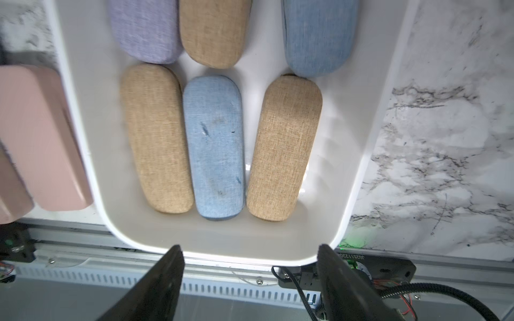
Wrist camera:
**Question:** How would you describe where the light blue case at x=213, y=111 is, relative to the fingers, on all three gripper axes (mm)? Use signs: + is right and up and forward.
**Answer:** [-41, 44, 121]

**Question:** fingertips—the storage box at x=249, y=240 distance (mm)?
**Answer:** 118

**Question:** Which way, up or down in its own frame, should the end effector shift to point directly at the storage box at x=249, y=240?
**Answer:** down

